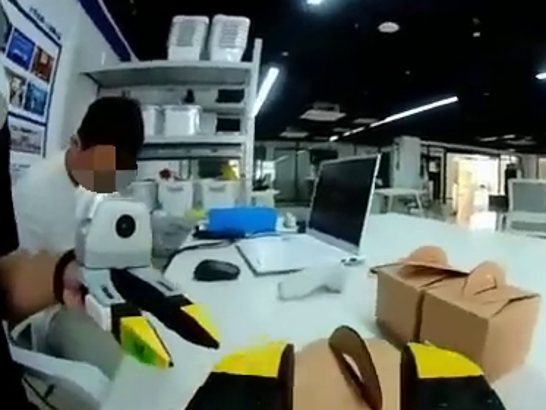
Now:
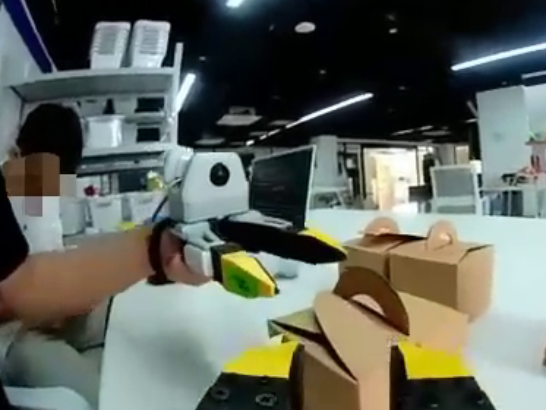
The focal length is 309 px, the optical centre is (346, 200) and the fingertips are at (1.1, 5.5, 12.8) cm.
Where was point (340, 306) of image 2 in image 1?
[326, 367]
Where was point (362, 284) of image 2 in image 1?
[349, 347]
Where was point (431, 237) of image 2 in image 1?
[472, 280]
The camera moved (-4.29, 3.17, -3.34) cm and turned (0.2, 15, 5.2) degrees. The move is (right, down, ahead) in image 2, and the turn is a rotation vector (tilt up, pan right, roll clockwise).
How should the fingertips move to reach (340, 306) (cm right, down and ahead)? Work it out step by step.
In image 1: (326, 367)
Lens distortion: large, but it mostly cancels out here
Corrected for the turn = (326, 367) rotated by (-0.2, -15, -5.2) degrees = (258, 381)
Disparity in x = 258 - 340 = -82 px
Pixels from centre = 258 - 346 = -88 px
Depth = (focal length * move right - pixels from centre * move ahead) / disparity = (309 * (-4.29) - (-88) * (-3.34)) / (-82) = (-1325.61 - 293.92) / (-82) = -1619.53 / (-82) = 19.8 cm
Right of the camera: about -0.4 cm
Down from the camera: about 7.1 cm
Offset = (right, down, depth) - fingertips = (-0.4, 7.1, 19.8) - (1.1, 5.5, 12.8) = (-1.5, 1.6, 7.0) cm
Would the fingertips close on that exact spot? no
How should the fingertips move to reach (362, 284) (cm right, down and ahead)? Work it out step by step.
In image 1: (349, 347)
Lens distortion: large, but it mostly cancels out here
Corrected for the turn = (349, 347) rotated by (-0.2, -15, -5.2) degrees = (281, 355)
Disparity in x = 281 - 362 = -81 px
Pixels from centre = 281 - 346 = -65 px
Depth = (focal length * move right - pixels from centre * move ahead) / disparity = (309 * (-4.29) - (-65) * (-3.34)) / (-81) = (-1325.61 - 217.1) / (-81) = -1542.71 / (-81) = 19.0 cm
Right of the camera = (x - centre x) * depth / focal length = (362 - 346) * 19.0 / 309 = 1.0 cm
Down from the camera = (y - centre y) * depth / focal length = (284 - 200) * 19.0 / 309 = 5.2 cm
Offset = (right, down, depth) - fingertips = (1.0, 5.2, 19.0) - (1.1, 5.5, 12.8) = (-0.1, -0.3, 6.2) cm
Would the fingertips close on that exact spot? no
